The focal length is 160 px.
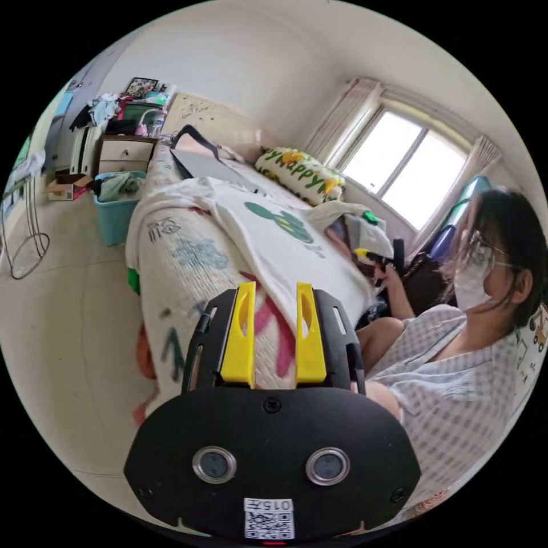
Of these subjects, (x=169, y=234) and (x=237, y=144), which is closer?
(x=169, y=234)

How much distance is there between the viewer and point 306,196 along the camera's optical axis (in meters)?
1.53

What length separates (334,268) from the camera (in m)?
0.47

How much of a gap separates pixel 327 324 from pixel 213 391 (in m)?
0.06

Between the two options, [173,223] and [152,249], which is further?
[173,223]

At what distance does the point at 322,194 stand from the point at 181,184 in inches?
56.14

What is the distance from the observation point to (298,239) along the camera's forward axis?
482 mm

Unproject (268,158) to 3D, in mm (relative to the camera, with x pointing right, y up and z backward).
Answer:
(-97, 1391, -1548)

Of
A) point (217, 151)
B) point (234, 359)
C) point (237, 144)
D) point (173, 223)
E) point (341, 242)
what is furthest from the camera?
point (237, 144)

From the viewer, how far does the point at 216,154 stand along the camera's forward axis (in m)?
1.22

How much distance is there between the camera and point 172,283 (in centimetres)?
18.3

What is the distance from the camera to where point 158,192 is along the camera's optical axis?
0.31 metres

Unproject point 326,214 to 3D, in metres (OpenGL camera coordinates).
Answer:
(0.252, 0.333, -0.759)

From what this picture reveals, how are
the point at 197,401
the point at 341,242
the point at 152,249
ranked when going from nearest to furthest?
the point at 197,401, the point at 152,249, the point at 341,242

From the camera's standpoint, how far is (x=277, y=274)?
280 millimetres

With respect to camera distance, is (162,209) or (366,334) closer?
(162,209)

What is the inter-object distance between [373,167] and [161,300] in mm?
2580

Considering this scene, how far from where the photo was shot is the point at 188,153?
0.89 metres

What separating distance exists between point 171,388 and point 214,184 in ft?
1.94

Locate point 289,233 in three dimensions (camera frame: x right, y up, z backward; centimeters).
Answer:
(3.9, 14.3, -48.2)

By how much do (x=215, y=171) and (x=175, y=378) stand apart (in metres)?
0.92

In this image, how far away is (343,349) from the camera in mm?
70

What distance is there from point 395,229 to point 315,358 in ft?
6.56
